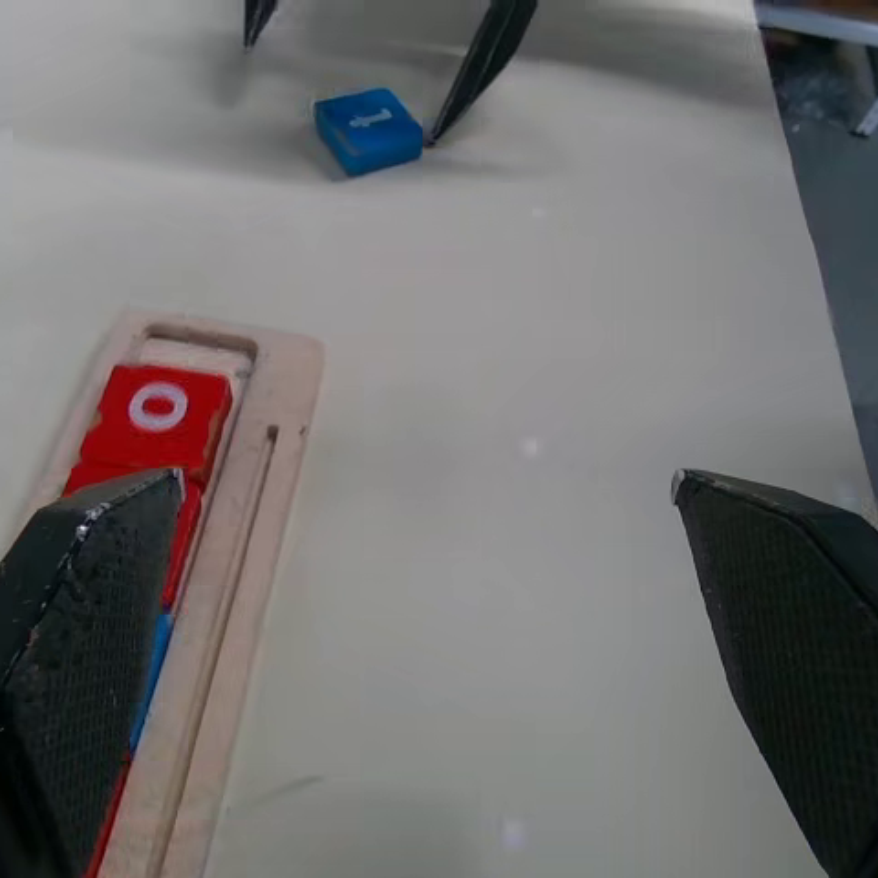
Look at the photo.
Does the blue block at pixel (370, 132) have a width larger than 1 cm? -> yes
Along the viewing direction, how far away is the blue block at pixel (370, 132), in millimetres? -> 244 mm
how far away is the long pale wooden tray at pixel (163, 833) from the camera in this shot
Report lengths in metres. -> 0.14 m
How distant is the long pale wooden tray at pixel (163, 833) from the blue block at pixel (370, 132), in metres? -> 0.21 m
